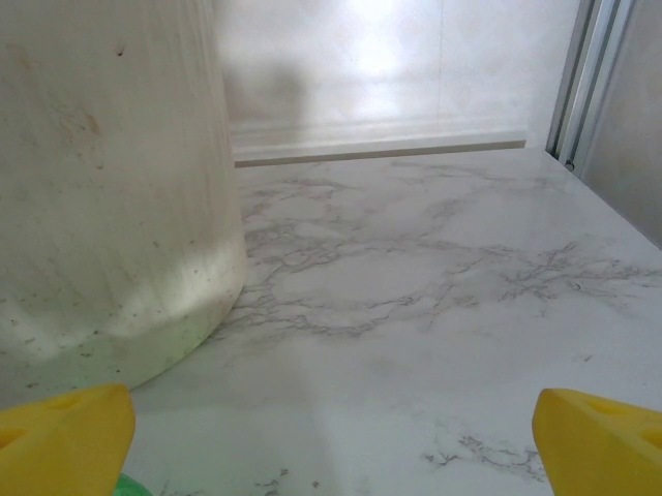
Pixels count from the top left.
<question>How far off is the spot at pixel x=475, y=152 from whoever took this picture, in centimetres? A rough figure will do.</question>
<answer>I'd estimate 46 centimetres.</answer>
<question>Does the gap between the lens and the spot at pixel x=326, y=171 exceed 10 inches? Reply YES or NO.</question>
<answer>YES</answer>
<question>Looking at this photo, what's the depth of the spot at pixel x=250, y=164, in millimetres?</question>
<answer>About 491 millimetres from the camera.</answer>
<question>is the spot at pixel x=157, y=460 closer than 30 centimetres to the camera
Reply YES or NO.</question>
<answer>YES</answer>
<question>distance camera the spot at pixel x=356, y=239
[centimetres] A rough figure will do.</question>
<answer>It's roughly 33 centimetres from the lens.</answer>
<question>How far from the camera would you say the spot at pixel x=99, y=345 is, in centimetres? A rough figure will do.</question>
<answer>About 20 centimetres from the camera.</answer>
